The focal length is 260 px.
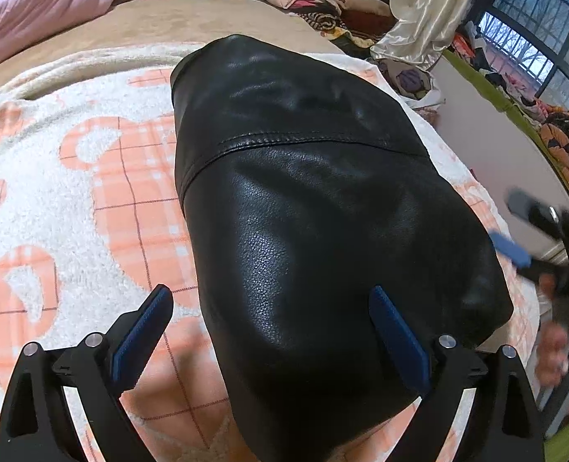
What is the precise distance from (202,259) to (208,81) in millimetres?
127

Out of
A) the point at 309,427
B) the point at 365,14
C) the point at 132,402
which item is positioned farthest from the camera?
the point at 365,14

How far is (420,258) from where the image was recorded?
0.123 meters

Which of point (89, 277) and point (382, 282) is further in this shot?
point (89, 277)

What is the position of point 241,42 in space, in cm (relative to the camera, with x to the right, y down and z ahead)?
(-3.4, -15.8, 16.8)

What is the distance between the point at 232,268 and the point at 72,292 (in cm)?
13.1

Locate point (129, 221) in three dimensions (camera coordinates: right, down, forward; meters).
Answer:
(-0.120, -0.006, 0.173)

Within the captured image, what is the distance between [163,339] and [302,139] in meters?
0.147

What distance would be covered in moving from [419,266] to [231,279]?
3.75 inches

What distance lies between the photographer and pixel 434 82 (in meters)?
1.186

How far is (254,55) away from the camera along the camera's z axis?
0.162 meters

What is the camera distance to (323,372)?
0.085 m

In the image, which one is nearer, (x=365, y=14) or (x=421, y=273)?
(x=421, y=273)

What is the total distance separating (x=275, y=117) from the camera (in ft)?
0.447

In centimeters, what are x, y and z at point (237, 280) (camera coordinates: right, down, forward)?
(-1.8, 1.9, 9.7)

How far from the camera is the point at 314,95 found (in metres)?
0.156

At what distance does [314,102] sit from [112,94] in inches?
11.01

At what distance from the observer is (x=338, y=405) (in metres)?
0.084

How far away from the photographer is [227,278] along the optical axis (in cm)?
9.8

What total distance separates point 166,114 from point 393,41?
173.8cm

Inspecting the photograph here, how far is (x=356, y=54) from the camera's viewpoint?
4.223 feet

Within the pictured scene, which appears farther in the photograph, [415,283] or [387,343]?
[415,283]

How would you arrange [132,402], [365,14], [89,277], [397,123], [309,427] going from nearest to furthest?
[309,427]
[132,402]
[89,277]
[397,123]
[365,14]
